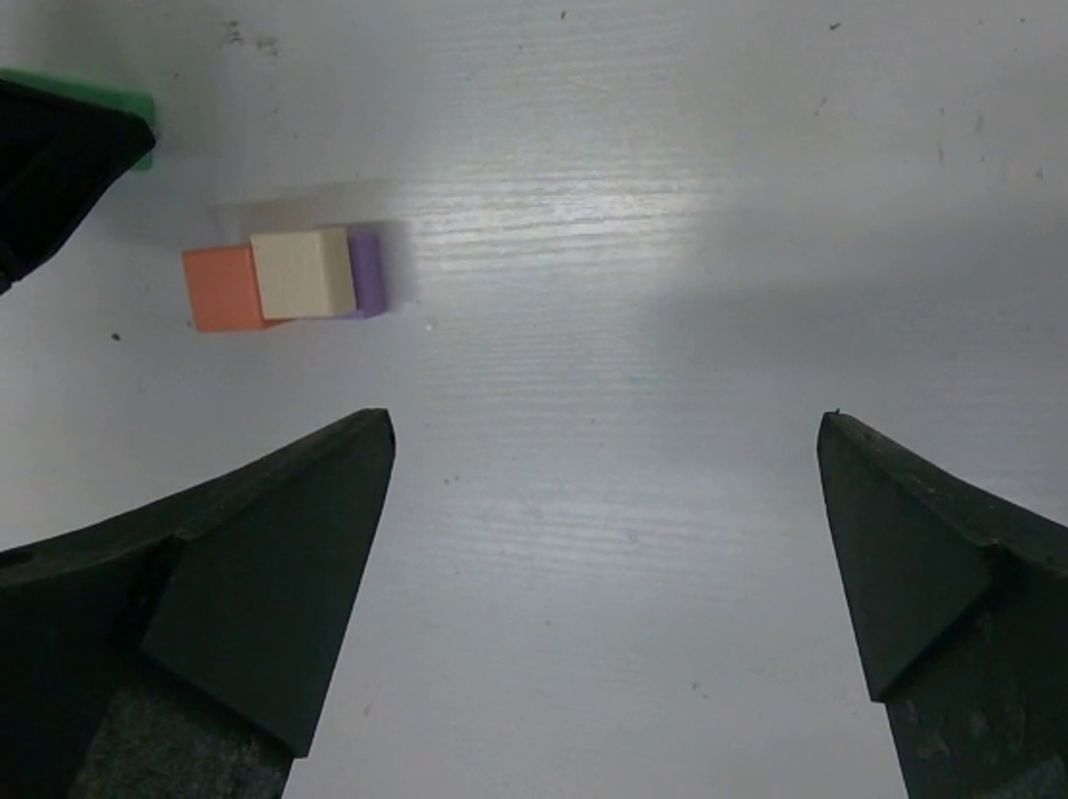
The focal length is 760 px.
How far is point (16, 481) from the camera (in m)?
0.343
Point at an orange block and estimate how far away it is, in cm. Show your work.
Position in the image: (223, 290)
Opposite edges: (223, 248), (240, 330)
Span in the image = √((240 - 223)² + (330 - 248)²) = 84 px
Real span ≈ 2.9 cm
Distance = focal length · real span / span in the image = 760 · 2.9 / 84 = 26.2 cm
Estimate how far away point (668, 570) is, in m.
0.274
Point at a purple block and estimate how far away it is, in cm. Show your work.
Position in the image: (365, 242)
Opposite edges: (367, 232), (367, 317)
Span in the image = 317 - 232 = 85 px
Real span ≈ 3.0 cm
Distance = focal length · real span / span in the image = 760 · 3.0 / 85 = 26.8 cm
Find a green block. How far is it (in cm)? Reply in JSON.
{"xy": [129, 100], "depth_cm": 28.4}
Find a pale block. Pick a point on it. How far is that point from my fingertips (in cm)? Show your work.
Where the fingertips would meet: pixel (601, 430), depth ≈ 14.9 cm
Pale block: pixel (303, 271), depth ≈ 25.2 cm
Ahead = object depth - fingertip depth = 25.2 - 14.9 = 10.3 cm
Right of the fingertips ≈ -10.4 cm
Down from the fingertips ≈ -4.0 cm
Straight-line distance = √(ahead² + right² + down²) = √(10.3² + (-10.4)² + (-4.0)²) = 15.2 cm
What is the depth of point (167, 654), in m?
0.080
